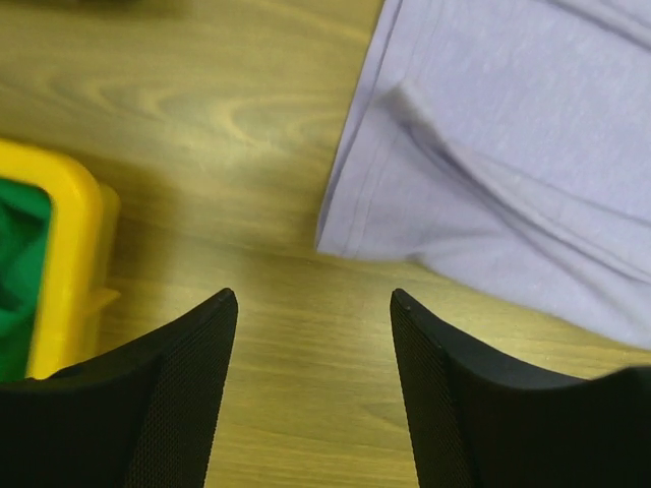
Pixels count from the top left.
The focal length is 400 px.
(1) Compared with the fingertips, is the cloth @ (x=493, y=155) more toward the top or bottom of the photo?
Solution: top
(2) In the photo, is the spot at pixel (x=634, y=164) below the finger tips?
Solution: no
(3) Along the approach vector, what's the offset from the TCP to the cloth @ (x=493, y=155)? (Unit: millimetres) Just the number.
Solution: 89
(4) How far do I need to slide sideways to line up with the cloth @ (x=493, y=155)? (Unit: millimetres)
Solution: right: 93
